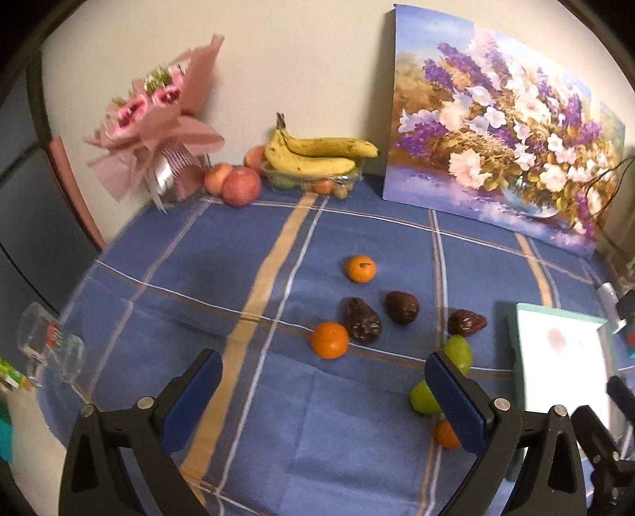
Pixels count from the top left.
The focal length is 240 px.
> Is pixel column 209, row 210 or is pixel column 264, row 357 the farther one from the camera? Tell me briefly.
Pixel column 209, row 210.
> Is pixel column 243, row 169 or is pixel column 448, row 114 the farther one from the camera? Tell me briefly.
Pixel column 243, row 169.
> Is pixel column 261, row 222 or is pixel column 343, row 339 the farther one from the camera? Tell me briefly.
Pixel column 261, row 222.
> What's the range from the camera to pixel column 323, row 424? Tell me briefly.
The camera is 20.0 centimetres from pixel column 323, row 424.
